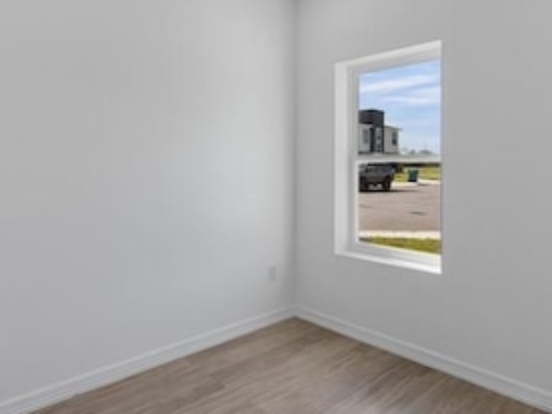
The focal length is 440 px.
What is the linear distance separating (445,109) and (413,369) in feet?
5.39

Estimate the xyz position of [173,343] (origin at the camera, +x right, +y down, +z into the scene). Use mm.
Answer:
(-648, 860, 3081)

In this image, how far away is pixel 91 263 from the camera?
268 cm

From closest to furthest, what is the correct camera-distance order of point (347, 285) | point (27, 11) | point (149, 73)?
point (27, 11) < point (149, 73) < point (347, 285)

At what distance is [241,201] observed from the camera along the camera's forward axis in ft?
11.1

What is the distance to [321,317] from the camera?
361 cm

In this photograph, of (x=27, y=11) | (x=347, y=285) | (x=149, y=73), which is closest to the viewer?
(x=27, y=11)

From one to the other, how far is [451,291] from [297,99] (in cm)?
192

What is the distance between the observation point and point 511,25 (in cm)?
229

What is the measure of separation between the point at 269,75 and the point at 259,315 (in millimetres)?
1887

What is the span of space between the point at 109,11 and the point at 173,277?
5.56 feet

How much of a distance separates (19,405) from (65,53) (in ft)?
6.05

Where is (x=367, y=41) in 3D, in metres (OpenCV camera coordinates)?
(0.67, -1.21, 3.05)

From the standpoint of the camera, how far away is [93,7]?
2.52 m

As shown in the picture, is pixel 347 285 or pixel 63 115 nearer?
pixel 63 115

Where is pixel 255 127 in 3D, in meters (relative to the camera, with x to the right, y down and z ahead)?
(-0.14, -0.64, 3.42)

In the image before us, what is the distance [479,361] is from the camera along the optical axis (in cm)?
264

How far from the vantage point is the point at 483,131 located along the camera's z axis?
248 centimetres

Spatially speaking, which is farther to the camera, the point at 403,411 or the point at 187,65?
the point at 187,65

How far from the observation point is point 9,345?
2439 millimetres

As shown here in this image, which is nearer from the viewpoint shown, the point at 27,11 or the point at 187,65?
the point at 27,11

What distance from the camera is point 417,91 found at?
303 cm

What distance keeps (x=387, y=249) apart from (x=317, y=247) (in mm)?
582
